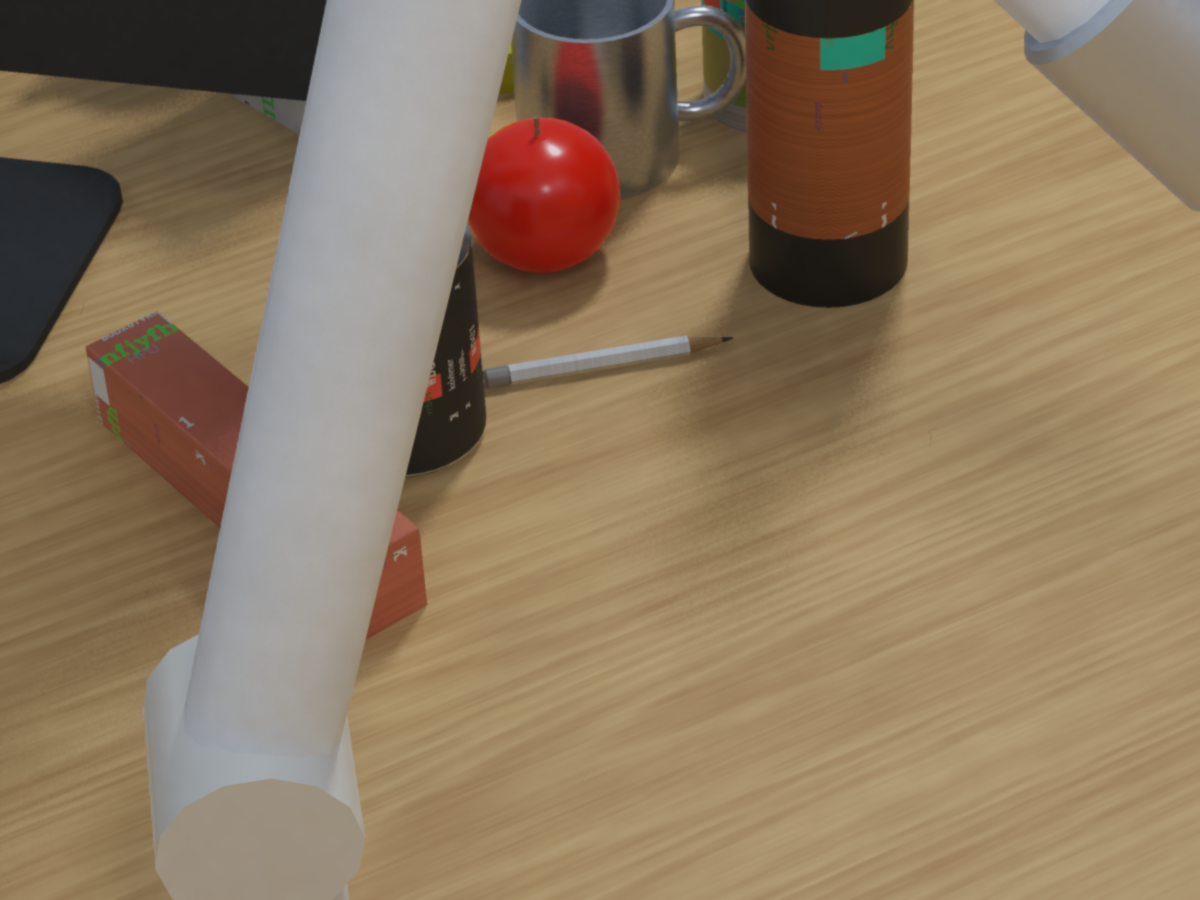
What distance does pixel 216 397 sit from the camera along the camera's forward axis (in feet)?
4.63

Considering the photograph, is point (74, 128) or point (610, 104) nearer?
point (610, 104)

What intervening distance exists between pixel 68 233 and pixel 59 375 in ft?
0.32

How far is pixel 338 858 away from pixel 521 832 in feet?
0.69

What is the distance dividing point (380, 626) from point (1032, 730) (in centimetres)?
27.6

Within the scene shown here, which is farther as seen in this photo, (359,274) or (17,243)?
(17,243)

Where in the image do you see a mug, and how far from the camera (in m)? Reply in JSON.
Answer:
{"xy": [618, 76], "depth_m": 1.542}

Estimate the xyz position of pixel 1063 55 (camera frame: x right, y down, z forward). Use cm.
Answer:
(14.1, -12.0, 98.0)

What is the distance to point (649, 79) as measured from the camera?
155.3 cm

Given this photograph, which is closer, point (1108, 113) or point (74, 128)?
point (1108, 113)

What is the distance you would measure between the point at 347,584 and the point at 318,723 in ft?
0.20

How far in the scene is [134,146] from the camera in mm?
1642

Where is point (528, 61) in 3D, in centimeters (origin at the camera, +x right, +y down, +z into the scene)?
(-3.4, -18.7, 155.2)

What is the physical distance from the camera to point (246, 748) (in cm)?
104.6

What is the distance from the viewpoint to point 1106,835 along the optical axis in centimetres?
125.5

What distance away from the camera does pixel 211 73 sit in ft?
4.75

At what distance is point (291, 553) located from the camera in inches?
39.20

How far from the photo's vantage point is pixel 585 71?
1538mm
